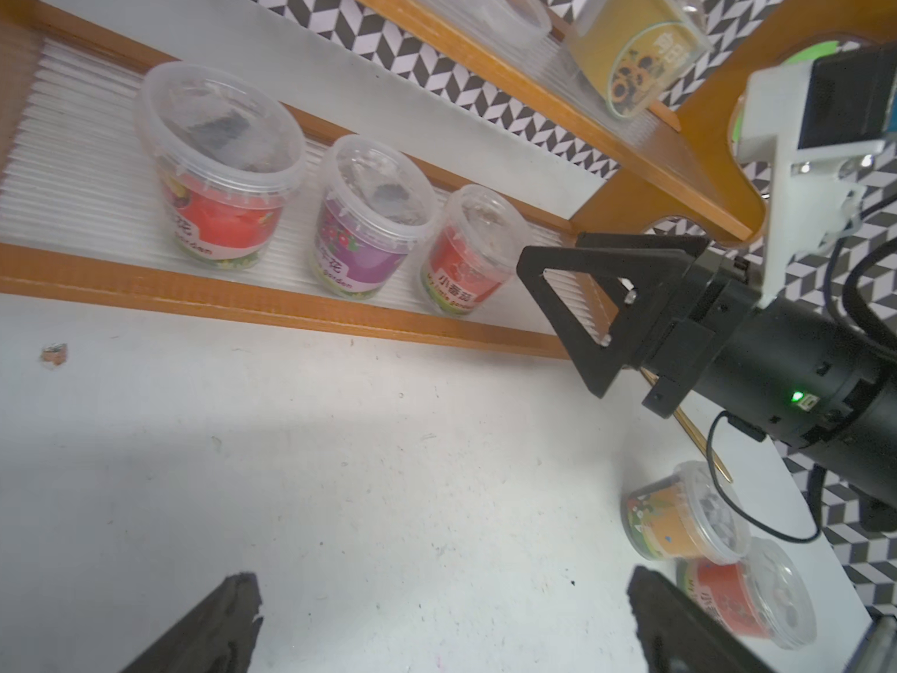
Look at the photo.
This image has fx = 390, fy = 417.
Lining up the fingers on the crumb near x=54, y=355 means moving them 170 millimeters left and 11 millimeters up.
The seed container near x=472, y=246 sits 199 millimeters from the gripper's fingertips.
The crumb near x=54, y=355 lies ahead of the gripper tips, along the gripper axis, by 97 millimeters.
